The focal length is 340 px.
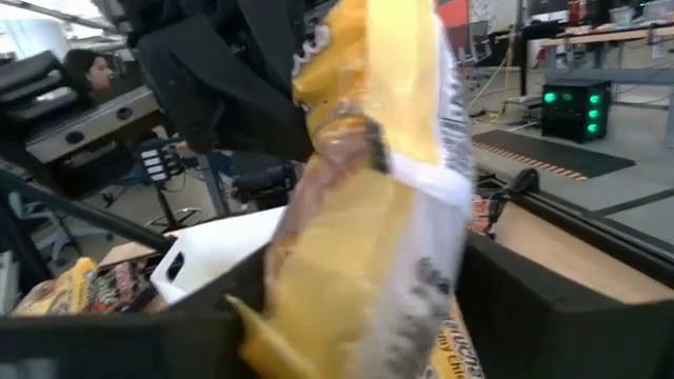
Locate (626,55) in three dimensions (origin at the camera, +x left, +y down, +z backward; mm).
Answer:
(-2628, -1201, -3064)

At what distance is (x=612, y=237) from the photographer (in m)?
0.379

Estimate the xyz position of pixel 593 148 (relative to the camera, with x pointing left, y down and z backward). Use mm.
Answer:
(-2113, -319, -2776)

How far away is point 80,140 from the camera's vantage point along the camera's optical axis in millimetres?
137

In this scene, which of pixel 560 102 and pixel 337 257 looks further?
pixel 560 102

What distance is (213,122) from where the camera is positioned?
6.08 inches

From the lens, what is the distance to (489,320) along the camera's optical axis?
0.080 metres

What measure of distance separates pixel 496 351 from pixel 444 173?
0.148 feet

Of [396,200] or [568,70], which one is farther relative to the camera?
[568,70]

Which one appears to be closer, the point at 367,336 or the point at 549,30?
the point at 367,336

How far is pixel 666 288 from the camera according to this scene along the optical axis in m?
0.321

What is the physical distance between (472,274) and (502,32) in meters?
4.770

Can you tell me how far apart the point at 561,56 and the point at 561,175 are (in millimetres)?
1753

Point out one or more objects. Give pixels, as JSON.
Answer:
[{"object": "person", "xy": [91, 68]}]

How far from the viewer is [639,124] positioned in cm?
299.8

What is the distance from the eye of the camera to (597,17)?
316.4 cm

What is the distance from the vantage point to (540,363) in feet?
0.207

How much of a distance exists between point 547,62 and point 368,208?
14.227 feet
